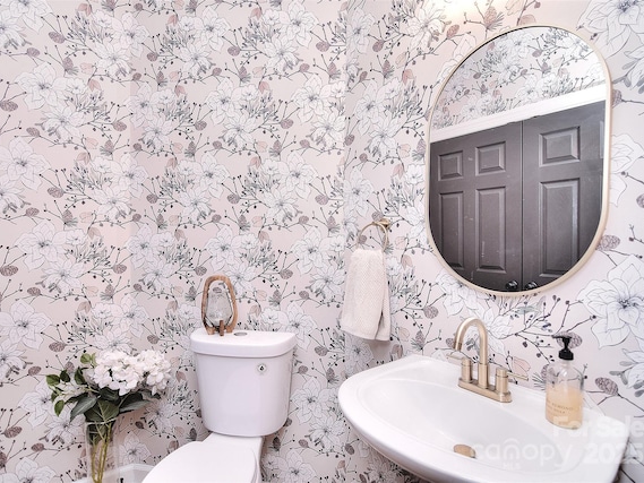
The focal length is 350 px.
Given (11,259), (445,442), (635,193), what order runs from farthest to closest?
1. (11,259)
2. (445,442)
3. (635,193)

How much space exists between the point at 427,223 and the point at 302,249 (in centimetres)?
54

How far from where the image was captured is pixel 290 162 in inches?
58.5

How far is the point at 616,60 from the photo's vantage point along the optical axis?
0.81 metres

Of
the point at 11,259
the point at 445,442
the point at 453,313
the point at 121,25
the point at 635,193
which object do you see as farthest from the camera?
the point at 121,25

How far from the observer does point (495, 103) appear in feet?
3.31

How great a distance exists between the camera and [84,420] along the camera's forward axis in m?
1.47

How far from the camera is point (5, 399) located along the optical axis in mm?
1298

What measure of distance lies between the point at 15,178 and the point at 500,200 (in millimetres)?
1726

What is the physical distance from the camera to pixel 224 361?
133 cm

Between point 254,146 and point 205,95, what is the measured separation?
0.33 meters

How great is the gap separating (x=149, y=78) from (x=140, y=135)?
0.26 meters

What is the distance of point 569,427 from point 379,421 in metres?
0.40

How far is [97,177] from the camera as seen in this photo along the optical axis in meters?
1.52

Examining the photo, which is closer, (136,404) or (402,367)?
(402,367)

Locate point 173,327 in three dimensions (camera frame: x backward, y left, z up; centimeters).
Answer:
(-156, 68, -39)

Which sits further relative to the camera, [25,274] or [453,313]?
[25,274]

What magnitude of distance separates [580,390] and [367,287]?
0.62m

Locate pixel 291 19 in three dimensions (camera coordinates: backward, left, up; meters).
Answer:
(-1.48, 0.13, 0.94)

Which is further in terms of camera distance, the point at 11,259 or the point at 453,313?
the point at 11,259

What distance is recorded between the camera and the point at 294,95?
148 cm

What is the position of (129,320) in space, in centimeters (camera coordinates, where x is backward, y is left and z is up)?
(-162, 91, -38)

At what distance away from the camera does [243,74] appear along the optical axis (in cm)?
151
